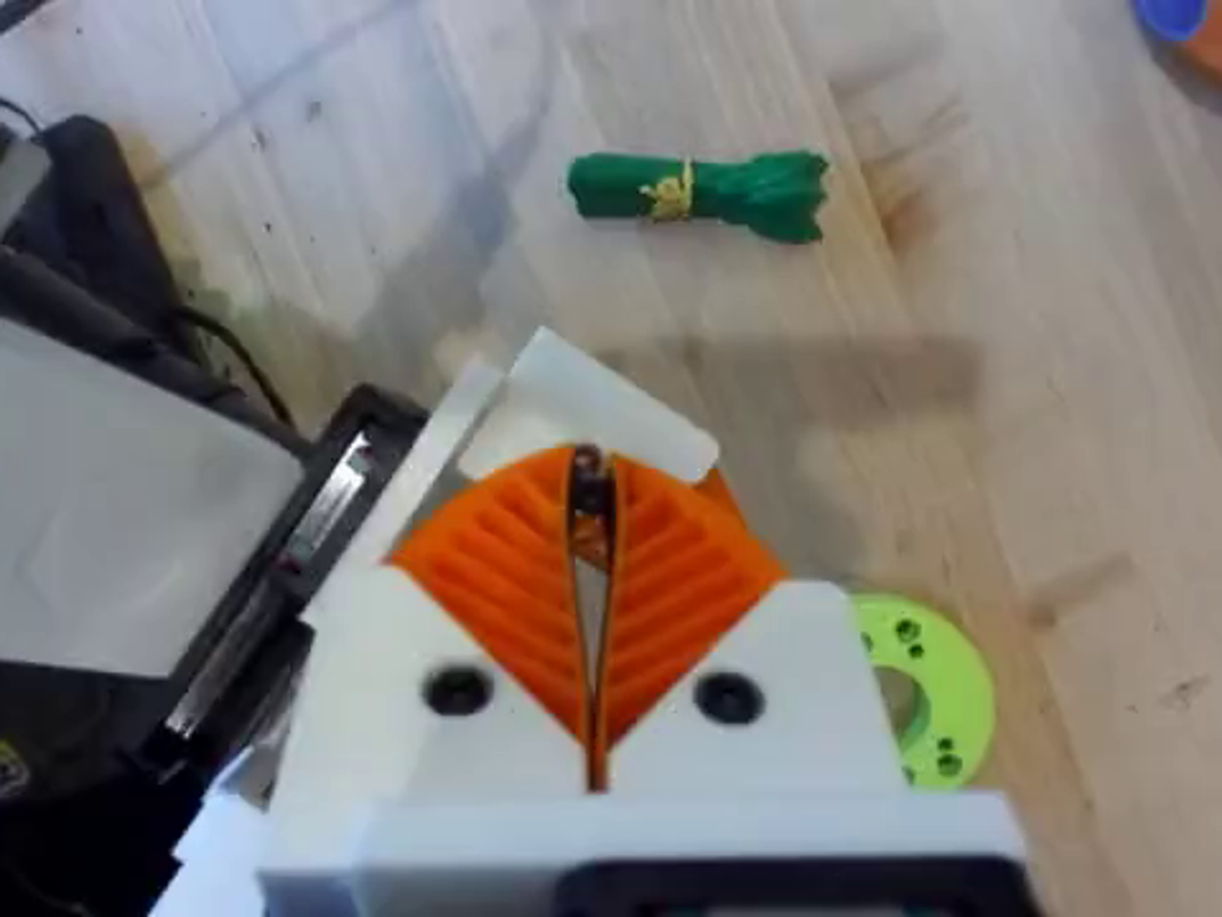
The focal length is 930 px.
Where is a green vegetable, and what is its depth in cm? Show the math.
Pixel: (701, 189)
Edges: (574, 197), (823, 197)
Size in the image = 823 - 574 = 249 px
Actual size ~ 9.4 cm
Distance from the camera = focal length * actual size / size in the image = 930 * 9.4 / 249 = 35.1 cm
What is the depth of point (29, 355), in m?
0.15
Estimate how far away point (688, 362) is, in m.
0.38
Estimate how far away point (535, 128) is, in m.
0.38
